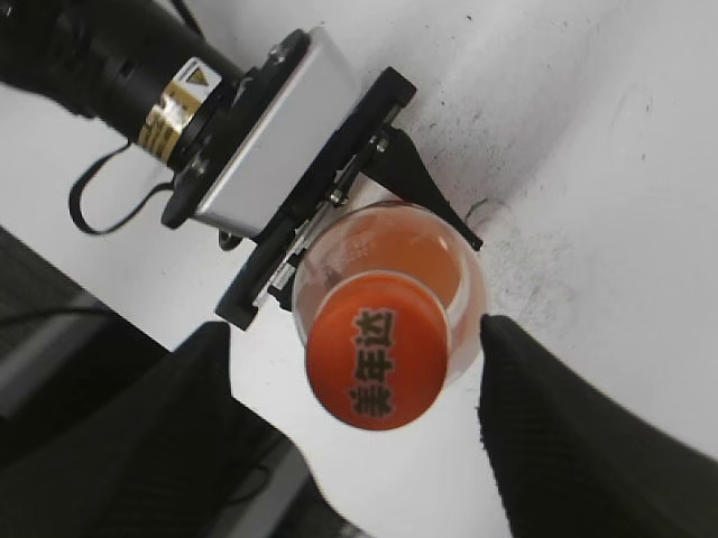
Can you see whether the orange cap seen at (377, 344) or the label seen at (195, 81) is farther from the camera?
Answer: The label is further away.
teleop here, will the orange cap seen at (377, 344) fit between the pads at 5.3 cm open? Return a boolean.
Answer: true
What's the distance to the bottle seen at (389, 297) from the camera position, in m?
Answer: Looks like 0.108 m.
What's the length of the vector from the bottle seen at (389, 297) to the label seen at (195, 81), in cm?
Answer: About 15.9 cm, straight-line.
